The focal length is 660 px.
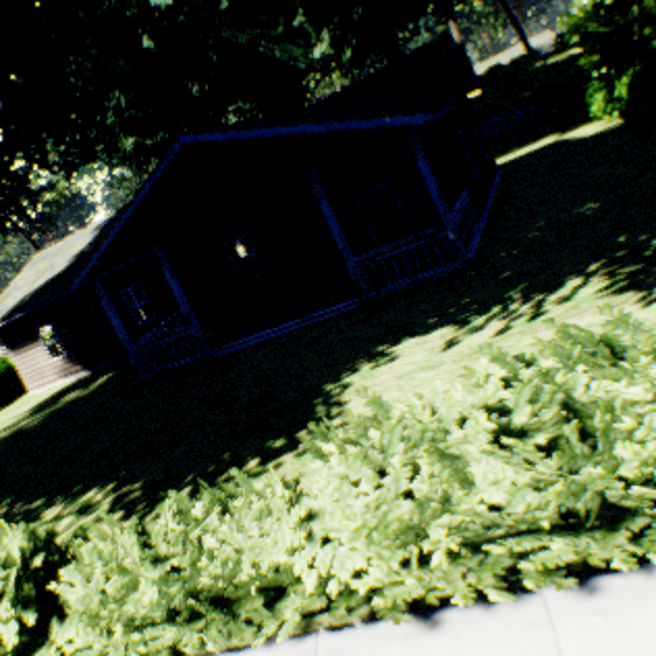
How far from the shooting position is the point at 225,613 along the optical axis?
6.08m

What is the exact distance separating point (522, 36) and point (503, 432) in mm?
73306

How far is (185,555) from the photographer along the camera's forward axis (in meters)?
6.42

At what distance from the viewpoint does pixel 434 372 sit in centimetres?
1074

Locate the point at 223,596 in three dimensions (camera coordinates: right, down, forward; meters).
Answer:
(-1.05, 2.55, 6.28)

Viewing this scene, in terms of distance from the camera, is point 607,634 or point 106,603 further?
point 106,603

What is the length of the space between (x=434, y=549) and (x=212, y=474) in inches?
217

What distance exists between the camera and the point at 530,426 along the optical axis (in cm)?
558

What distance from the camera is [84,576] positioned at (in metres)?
6.69

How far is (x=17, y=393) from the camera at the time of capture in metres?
30.3

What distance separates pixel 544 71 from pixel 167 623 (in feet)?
188

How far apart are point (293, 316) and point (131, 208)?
5479 millimetres

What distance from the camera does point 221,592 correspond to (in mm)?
6161

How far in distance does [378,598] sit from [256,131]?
41.6 ft

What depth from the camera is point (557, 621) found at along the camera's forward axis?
4.97 m

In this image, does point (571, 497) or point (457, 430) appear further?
point (457, 430)

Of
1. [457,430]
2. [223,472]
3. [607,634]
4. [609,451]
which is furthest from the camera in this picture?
[223,472]

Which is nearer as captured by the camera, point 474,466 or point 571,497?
point 571,497

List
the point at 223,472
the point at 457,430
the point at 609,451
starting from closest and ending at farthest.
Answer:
the point at 609,451, the point at 457,430, the point at 223,472

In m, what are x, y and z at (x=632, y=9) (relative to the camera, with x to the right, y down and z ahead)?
(11.13, -12.16, 27.67)

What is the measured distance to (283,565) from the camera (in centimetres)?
590

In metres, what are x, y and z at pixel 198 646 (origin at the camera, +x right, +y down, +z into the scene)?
(-1.25, 2.95, 6.09)

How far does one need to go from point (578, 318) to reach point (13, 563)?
8330 millimetres
